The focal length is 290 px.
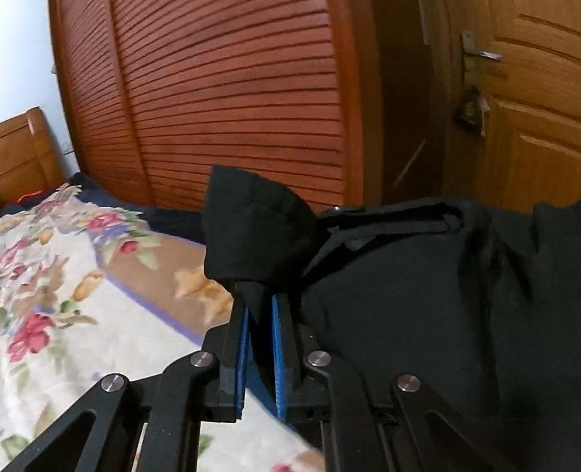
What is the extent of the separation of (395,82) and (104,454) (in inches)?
19.32

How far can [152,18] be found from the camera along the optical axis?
1.465 feet

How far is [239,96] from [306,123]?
13.8 centimetres

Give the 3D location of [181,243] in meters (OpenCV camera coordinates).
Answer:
(-0.194, 0.015, 0.495)

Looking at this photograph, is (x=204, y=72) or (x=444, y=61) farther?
(x=444, y=61)

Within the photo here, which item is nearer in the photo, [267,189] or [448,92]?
[267,189]

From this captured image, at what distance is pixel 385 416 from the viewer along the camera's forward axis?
6.4 cm

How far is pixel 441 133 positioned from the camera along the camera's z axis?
0.695 m

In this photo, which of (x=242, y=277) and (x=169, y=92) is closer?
(x=242, y=277)

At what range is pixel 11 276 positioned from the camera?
509 mm

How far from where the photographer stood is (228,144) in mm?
530

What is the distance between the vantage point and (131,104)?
25.41 inches

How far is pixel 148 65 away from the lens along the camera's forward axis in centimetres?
53.5

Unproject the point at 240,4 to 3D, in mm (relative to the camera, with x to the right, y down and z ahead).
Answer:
(-67, -368, 348)

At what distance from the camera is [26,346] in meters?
0.328

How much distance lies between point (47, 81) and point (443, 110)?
6.101ft

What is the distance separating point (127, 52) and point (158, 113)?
0.214m
